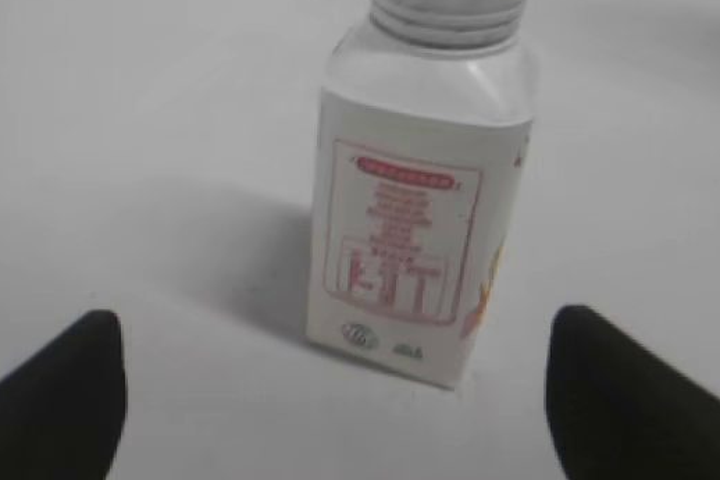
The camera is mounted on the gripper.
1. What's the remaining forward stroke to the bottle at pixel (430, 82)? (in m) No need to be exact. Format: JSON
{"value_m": 0.06}
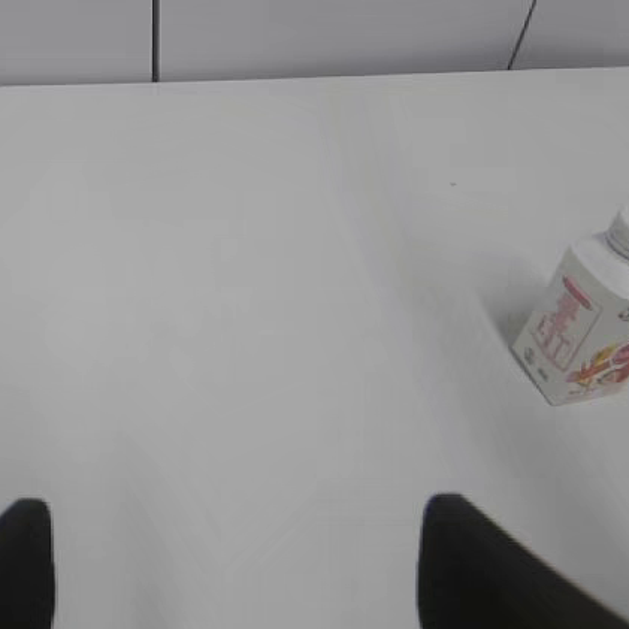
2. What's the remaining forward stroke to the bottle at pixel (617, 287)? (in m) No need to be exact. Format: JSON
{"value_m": 0.29}
